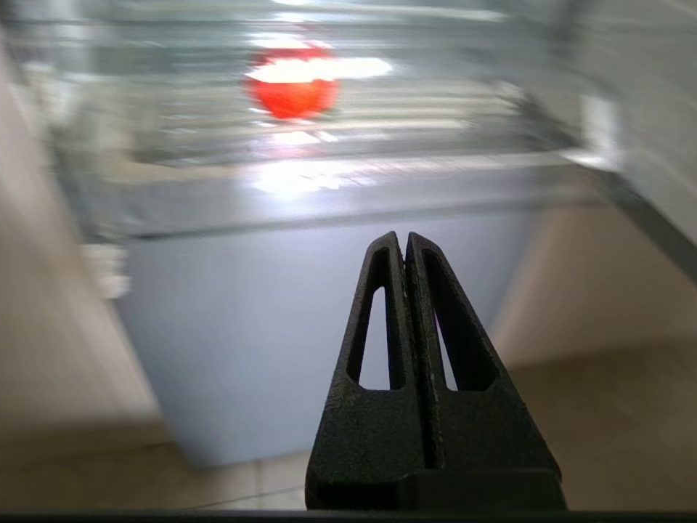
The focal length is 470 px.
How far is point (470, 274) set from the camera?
2.252ft

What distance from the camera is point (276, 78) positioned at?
393mm

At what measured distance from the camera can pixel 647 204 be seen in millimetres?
408

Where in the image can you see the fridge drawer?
(333,189)

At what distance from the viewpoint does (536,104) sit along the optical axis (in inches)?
21.34

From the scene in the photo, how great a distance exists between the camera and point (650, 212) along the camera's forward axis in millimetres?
408
